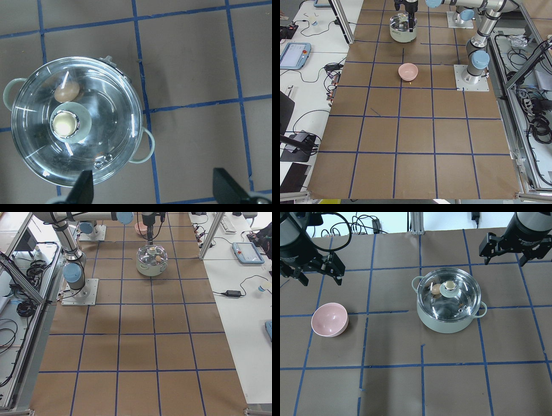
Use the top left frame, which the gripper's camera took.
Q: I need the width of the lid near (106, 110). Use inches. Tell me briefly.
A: The lid near (106, 110) has a width of 9.5 inches.
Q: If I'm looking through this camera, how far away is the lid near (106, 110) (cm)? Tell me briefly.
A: The lid near (106, 110) is at a depth of 44.6 centimetres.
